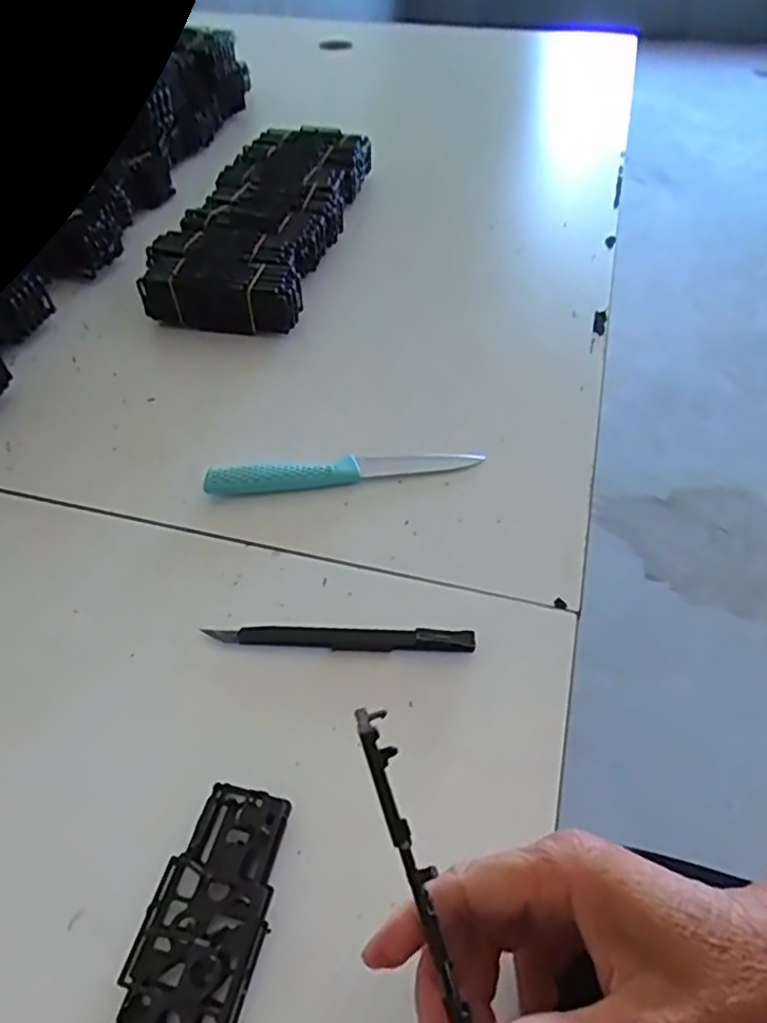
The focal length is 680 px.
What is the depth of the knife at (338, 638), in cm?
36.9
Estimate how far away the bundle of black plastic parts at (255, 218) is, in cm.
67.2
